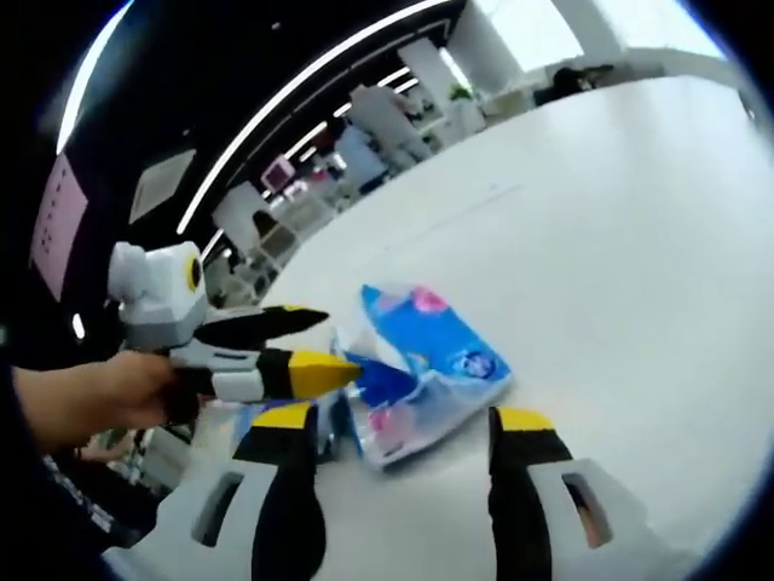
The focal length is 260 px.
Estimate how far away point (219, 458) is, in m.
0.255
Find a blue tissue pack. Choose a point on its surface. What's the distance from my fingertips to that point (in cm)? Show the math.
Where the fingertips would meet: pixel (420, 401), depth ≈ 12.8 cm
Blue tissue pack: pixel (404, 408), depth ≈ 11.9 cm
Forward = object depth − fingertip depth = 11.9 − 12.8 = -0.9 cm
Right of the fingertips ≈ -0.9 cm
Down from the fingertips ≈ 0.0 cm
Straight-line distance = √(forward² + right² + down²) = √((-0.9)² + (-0.9)² + 0.0²) = 1.3 cm
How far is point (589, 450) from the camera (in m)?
0.082
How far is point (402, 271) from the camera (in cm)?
32.4
